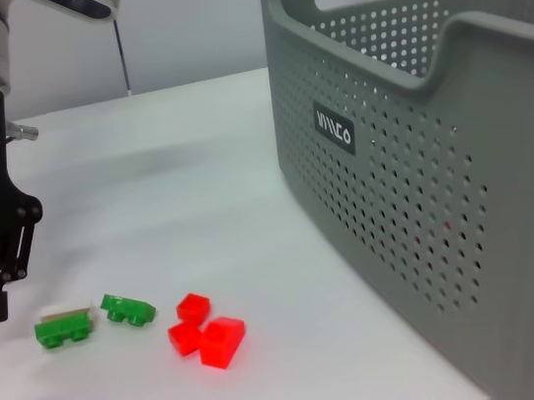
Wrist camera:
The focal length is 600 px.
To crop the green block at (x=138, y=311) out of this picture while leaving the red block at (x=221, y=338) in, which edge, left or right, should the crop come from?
Left

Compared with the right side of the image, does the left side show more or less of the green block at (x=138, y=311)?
More

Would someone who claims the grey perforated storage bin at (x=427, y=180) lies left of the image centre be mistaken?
Yes

